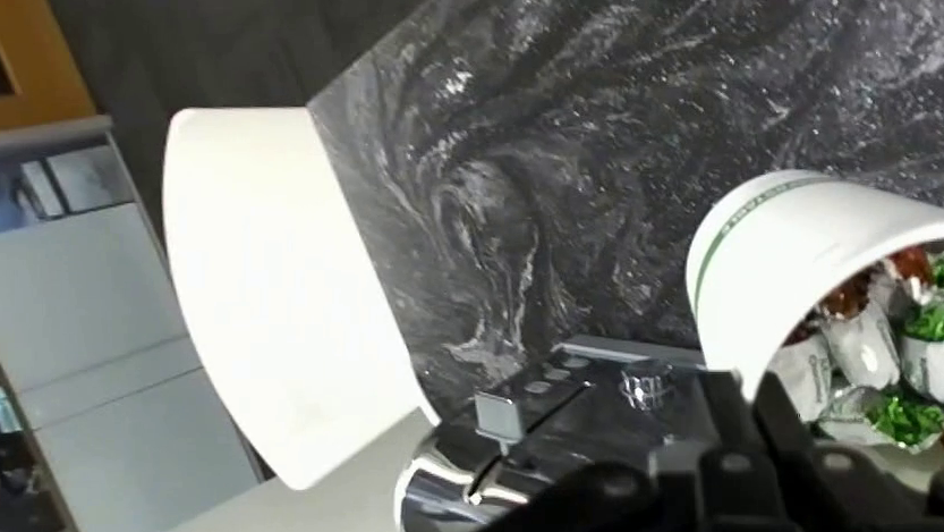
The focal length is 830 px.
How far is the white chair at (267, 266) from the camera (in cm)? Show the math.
Real size ≈ 42.4 cm
Edge pixels: (202, 109), (347, 458)
Apparent size = √((347 − 202)² + (458 − 109)²) = 378 px
Depth = focal length × real size ÷ apparent size = 830 × 42.4 ÷ 378 = 93.1 cm
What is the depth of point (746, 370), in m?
0.16
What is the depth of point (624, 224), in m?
0.50
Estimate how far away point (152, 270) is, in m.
3.21
